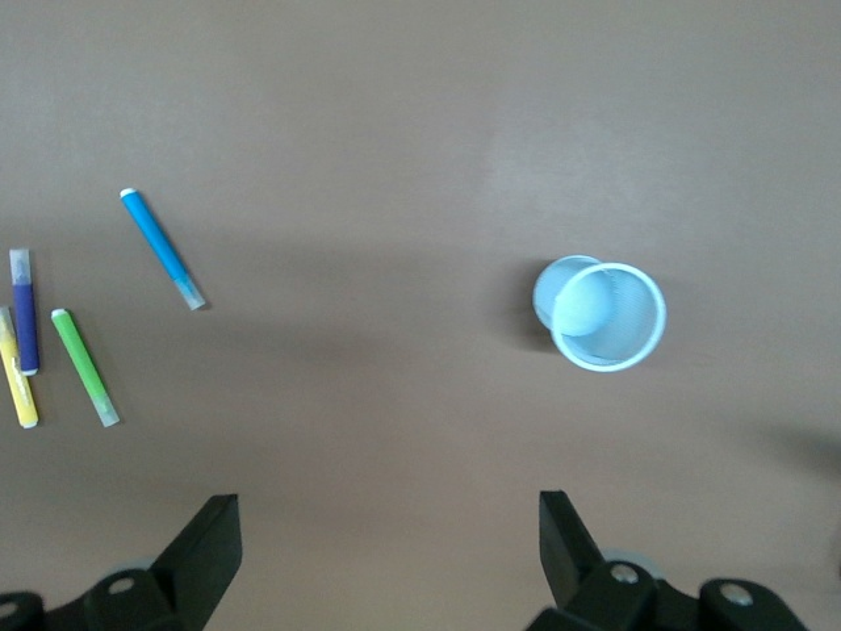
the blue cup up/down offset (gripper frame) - Up 2.9 centimetres.
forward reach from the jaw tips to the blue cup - 33.2 centimetres.
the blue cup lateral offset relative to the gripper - Right 18.7 centimetres.
